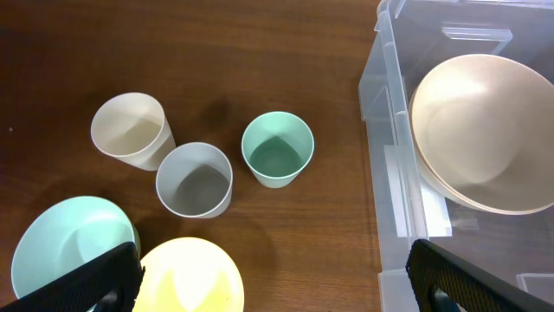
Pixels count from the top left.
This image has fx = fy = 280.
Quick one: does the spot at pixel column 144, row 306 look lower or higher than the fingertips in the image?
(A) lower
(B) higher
A
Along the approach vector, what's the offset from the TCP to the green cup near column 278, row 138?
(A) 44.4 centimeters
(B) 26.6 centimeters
B
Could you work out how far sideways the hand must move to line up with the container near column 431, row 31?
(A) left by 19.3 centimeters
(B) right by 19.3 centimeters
B
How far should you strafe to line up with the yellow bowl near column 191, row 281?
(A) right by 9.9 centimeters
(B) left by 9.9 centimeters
B
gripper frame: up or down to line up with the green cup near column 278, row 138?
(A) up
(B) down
B
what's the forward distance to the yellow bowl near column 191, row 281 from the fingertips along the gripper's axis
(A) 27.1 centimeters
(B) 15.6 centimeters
B
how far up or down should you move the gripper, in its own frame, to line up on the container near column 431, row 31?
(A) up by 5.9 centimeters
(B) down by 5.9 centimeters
A
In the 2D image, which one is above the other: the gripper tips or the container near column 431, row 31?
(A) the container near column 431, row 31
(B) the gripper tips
A
